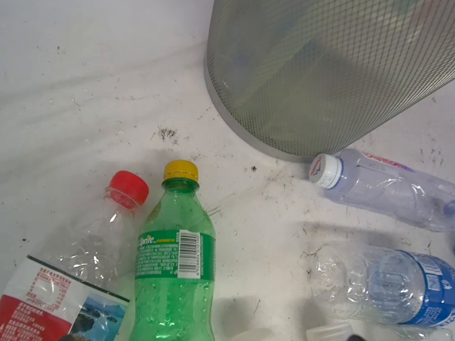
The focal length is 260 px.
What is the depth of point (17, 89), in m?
0.25
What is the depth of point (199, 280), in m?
0.18
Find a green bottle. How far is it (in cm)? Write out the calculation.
Pixel: (171, 340)
Endpoints: (135, 279), (214, 279)
Size in pixels = 214 − 135 = 79 px
Physical size ≈ 5.6 cm
Depth = focal length × physical size ÷ size in pixels = 260 × 5.6 ÷ 79 = 18.4 cm
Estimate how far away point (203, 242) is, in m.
0.20
